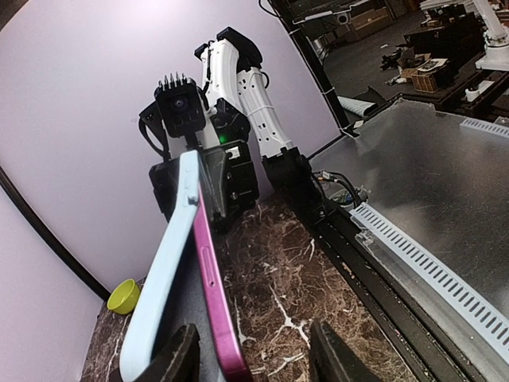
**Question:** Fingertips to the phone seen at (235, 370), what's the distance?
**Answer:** 2.0 centimetres.

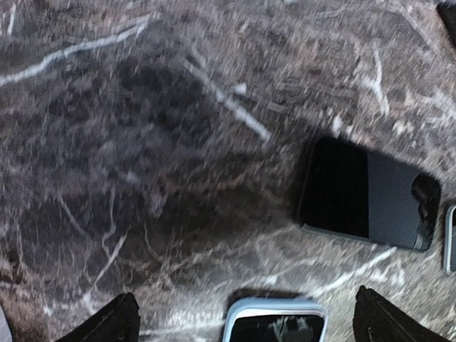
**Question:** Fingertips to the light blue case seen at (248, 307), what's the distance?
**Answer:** 7.9 centimetres.

